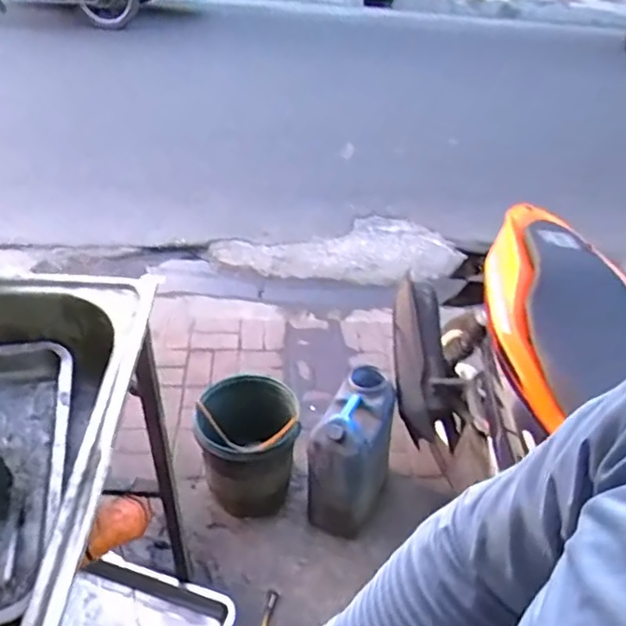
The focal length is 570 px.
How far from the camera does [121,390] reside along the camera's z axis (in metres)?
0.630

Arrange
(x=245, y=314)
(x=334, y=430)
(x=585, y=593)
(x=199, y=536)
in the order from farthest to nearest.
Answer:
(x=245, y=314), (x=199, y=536), (x=334, y=430), (x=585, y=593)

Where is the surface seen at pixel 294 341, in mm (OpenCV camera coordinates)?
(-80, 122, 2461)

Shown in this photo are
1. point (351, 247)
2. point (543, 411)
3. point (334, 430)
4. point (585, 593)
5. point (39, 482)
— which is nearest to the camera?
point (585, 593)

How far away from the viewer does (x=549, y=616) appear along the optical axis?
240 millimetres

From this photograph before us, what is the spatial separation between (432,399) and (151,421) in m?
1.031

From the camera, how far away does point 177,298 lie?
261.8 centimetres

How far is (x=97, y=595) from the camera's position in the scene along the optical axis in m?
1.256

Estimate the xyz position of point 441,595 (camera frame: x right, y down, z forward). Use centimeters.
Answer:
(9.3, 20.5, 41.2)

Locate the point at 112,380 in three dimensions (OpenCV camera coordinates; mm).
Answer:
(-227, 77, 643)

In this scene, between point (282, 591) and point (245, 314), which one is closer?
point (282, 591)

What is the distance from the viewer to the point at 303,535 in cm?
170.1

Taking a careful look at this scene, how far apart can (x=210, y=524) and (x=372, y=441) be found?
1.830 feet

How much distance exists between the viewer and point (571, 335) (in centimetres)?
138.9

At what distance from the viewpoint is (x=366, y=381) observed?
1695 millimetres

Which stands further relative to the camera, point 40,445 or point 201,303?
point 201,303

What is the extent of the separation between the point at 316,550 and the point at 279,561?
4.42 inches

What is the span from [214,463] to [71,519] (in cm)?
113.5

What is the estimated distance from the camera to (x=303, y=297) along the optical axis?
281.3 cm

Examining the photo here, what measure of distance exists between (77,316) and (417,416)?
45.72 inches

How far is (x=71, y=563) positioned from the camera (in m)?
0.464

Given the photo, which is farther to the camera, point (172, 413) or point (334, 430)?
point (172, 413)

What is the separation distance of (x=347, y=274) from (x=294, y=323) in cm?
43.7
